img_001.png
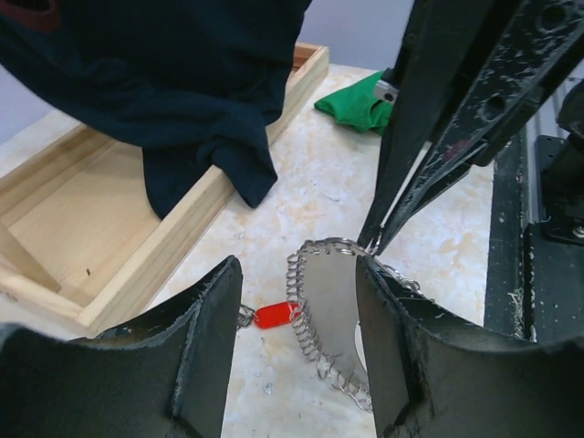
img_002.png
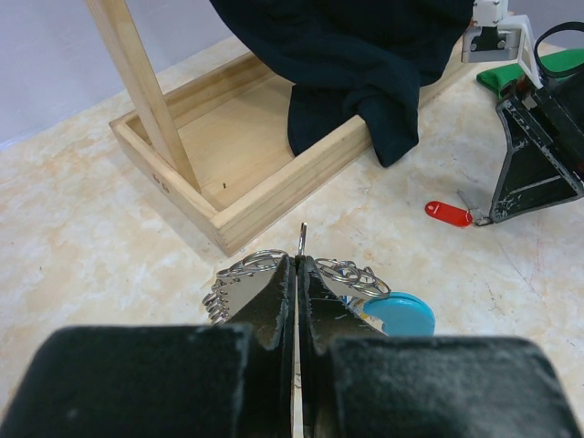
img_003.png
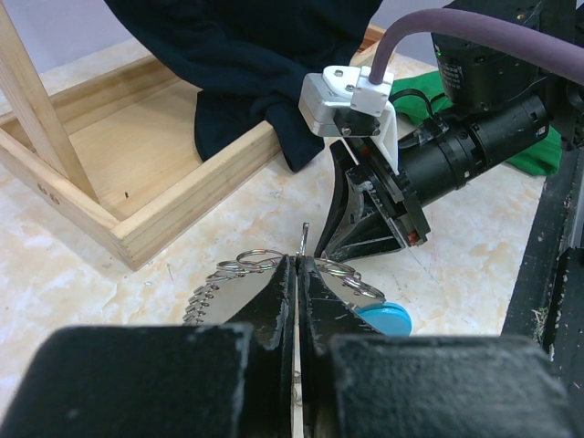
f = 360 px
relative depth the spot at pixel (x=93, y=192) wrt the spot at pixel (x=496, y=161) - 0.108 m
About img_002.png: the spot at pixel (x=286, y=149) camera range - 0.455 m
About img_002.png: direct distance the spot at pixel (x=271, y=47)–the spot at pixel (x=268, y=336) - 0.414 m
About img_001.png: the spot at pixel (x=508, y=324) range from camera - 0.345 m
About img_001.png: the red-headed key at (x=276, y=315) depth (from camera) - 0.341 m
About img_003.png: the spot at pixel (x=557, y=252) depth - 0.409 m
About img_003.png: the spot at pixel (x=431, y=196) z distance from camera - 0.266 m
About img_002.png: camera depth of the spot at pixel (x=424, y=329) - 0.190 m
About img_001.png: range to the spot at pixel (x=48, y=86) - 0.354 m
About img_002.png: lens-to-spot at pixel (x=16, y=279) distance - 0.369 m
